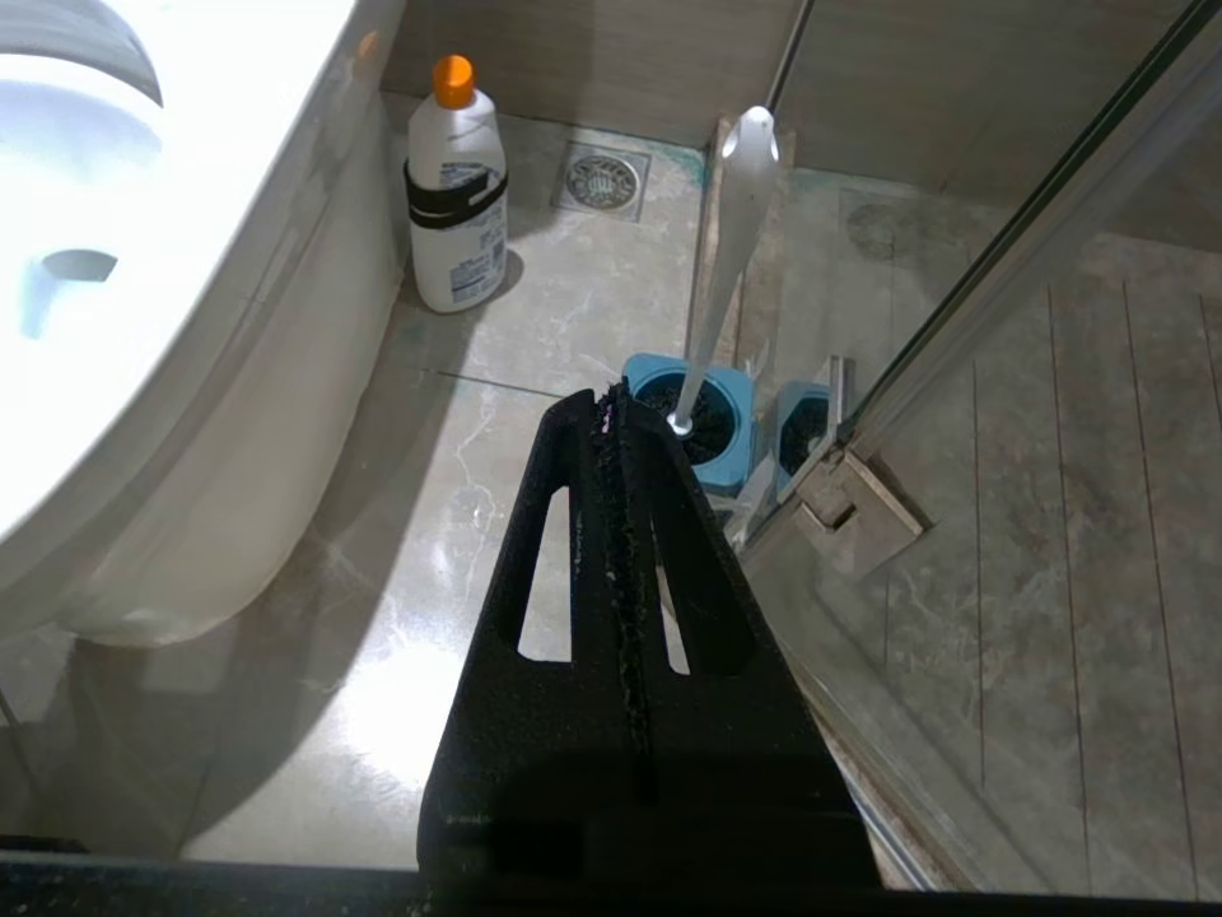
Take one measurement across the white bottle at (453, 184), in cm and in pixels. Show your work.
True size ≈ 8.1 cm
Endpoints: (407, 184), (505, 184)
Apparent size = 505 - 407 = 98 px
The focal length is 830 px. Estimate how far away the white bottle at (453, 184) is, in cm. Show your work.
Depth = focal length · true size / apparent size = 830 · 8.1 / 98 = 68.6 cm
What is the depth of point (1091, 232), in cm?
25.4
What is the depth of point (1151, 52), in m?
0.219
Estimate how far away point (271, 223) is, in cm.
39.8
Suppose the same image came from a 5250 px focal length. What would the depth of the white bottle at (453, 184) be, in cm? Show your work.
Depth = focal length · true size / apparent size = 5250 · 8.1 / 98 = 433.9 cm
